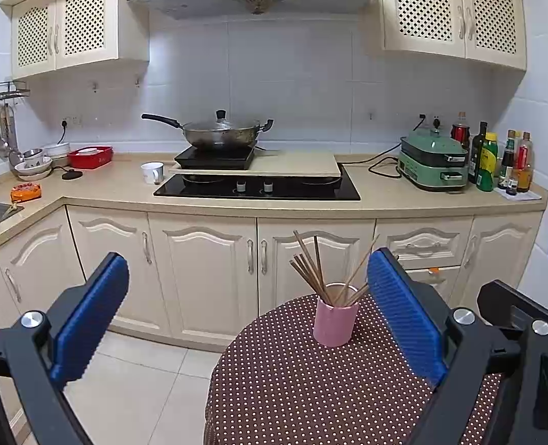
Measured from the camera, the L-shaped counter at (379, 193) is 111.3 centimeters away.
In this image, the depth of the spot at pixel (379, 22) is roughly 97.4 centimeters.
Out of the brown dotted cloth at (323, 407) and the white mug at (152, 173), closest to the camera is the brown dotted cloth.
